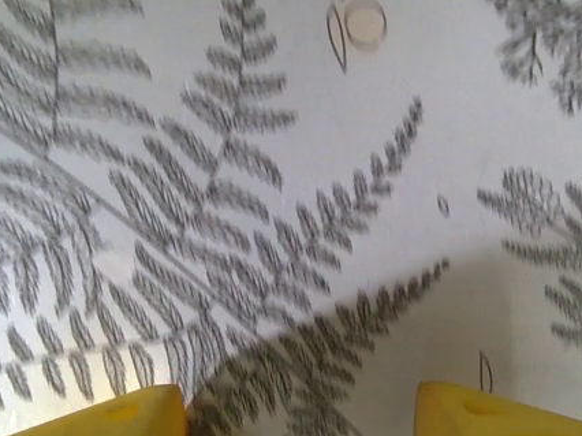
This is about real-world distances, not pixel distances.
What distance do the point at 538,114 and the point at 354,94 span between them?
0.108 ft

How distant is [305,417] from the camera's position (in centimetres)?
9.7

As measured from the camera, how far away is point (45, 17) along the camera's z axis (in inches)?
3.28

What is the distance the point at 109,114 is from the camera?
8.6 cm

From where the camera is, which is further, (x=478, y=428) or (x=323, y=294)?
(x=323, y=294)

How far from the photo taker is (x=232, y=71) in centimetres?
8.7

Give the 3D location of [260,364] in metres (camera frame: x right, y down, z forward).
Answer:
(-0.005, 0.026, 0.095)

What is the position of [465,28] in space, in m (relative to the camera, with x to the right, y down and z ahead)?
(0.030, -0.032, 0.089)

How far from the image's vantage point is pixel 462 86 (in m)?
0.090

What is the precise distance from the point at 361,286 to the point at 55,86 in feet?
0.200

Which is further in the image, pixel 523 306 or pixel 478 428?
pixel 523 306

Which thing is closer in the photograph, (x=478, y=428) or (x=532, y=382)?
(x=478, y=428)

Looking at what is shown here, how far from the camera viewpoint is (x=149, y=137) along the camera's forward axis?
0.088m

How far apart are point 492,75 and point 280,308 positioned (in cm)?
5.4

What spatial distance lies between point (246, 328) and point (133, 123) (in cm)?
4.0

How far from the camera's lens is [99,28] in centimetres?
8.4

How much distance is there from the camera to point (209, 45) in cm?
8.6

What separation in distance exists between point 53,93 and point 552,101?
84mm

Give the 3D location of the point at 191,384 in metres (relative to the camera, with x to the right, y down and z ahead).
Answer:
(-0.017, 0.029, 0.094)

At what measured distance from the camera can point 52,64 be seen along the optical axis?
85 mm
